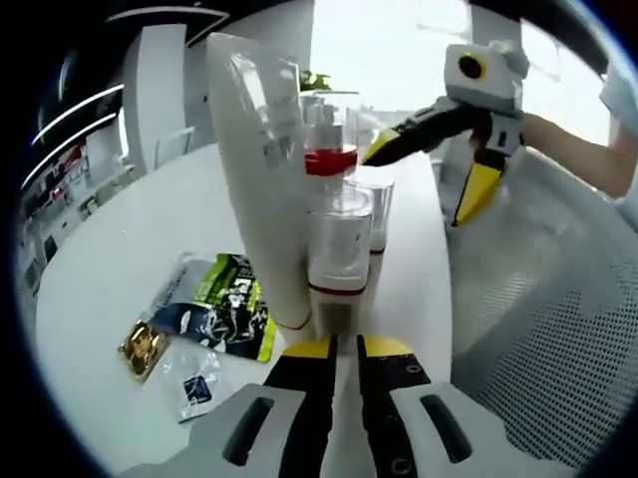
Need the closer of the spot at <200, 392> and the spot at <239, 320> to the camera. The spot at <200, 392>.
Between the spot at <218, 369> and the spot at <394, 228>, what's closest to the camera? The spot at <218, 369>.
quick q: the spot at <437, 256> under 10 cm from the cam? Write 1 for yes and 0 for no. 0
Need depth of the spot at <203, 188> from the camera. 41.0 cm.
Distance of the spot at <471, 210> from the lens? 11.0 cm.
